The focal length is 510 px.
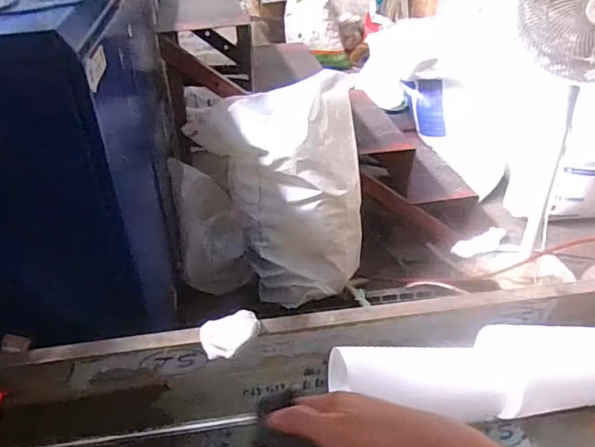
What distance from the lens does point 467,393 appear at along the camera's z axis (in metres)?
0.70

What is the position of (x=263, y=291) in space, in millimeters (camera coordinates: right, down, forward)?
(-89, 177, 1308)

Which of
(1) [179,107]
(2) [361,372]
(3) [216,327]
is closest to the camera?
(2) [361,372]

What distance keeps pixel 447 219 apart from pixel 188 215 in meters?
0.86

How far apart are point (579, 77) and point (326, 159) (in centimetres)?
65.0

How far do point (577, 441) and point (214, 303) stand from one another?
871mm

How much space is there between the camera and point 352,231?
1.34 metres

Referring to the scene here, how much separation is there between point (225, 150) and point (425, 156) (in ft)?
2.85

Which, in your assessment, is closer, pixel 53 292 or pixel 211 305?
pixel 53 292

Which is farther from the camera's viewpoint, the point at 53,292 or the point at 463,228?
the point at 463,228

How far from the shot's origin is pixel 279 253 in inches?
49.58

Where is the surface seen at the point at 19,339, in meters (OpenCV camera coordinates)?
(-0.433, 0.180, 0.776)

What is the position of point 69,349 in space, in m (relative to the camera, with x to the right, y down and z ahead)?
(-0.324, 0.180, 0.711)

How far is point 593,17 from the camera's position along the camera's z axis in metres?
1.07

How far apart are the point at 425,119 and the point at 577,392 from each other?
1.39m

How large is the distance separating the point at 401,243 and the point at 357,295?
0.45 meters

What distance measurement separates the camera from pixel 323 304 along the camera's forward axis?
4.301 feet

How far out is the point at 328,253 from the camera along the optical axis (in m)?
1.28

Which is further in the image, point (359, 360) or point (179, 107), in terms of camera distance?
point (179, 107)

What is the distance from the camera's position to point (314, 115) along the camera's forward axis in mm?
1212

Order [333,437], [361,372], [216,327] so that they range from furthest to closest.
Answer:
[216,327] > [361,372] > [333,437]

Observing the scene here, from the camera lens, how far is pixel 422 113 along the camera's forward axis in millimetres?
1956

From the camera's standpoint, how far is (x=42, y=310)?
2.664ft
